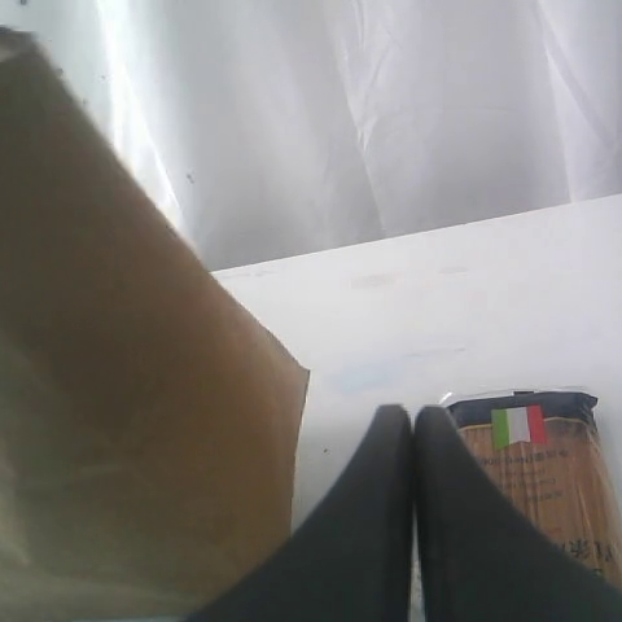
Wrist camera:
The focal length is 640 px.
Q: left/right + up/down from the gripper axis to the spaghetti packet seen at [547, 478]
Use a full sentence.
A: The alignment correction needed for the spaghetti packet seen at [547, 478] in gripper coordinates is 72 mm to the right and 128 mm down.
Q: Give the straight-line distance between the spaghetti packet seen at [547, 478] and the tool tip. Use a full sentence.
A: From the end effector fingertips to the spaghetti packet seen at [547, 478] it is 219 mm.
